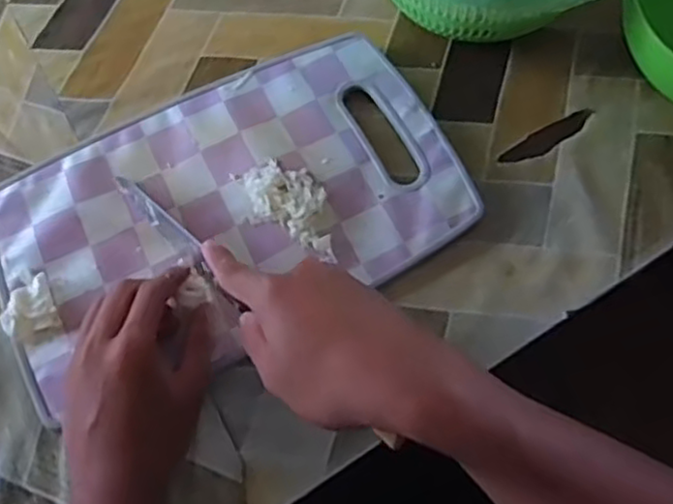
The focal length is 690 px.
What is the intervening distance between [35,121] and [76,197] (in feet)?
0.323

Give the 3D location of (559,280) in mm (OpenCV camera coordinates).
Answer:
(161, 15, 534)

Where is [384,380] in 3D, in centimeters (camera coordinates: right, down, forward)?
(2.3, 6.2, 37.7)

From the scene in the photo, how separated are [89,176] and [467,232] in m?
0.303

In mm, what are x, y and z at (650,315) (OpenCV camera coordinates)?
(490, 86, 1174)

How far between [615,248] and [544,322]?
82 mm

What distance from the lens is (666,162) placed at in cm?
57.1

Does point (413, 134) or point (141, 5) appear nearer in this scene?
point (413, 134)

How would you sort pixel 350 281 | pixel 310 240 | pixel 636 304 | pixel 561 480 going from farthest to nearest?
pixel 636 304 → pixel 310 240 → pixel 350 281 → pixel 561 480

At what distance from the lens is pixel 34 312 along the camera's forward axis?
0.487 m

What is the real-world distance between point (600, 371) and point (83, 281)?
0.966 m

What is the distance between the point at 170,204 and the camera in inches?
21.27

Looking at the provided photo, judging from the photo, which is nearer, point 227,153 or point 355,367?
point 355,367

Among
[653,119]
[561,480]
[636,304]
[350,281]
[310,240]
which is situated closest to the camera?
[561,480]

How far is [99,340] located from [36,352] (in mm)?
87

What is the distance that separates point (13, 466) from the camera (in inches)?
18.87

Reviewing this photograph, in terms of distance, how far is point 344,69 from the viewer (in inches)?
22.71

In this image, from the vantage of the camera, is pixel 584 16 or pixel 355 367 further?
pixel 584 16

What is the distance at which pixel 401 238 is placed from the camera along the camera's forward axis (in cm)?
53.0

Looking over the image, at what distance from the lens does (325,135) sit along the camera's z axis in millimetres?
558

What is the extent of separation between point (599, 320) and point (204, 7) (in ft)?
2.903

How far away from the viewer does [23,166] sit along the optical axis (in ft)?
1.833

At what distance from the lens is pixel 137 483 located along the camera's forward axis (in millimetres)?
427
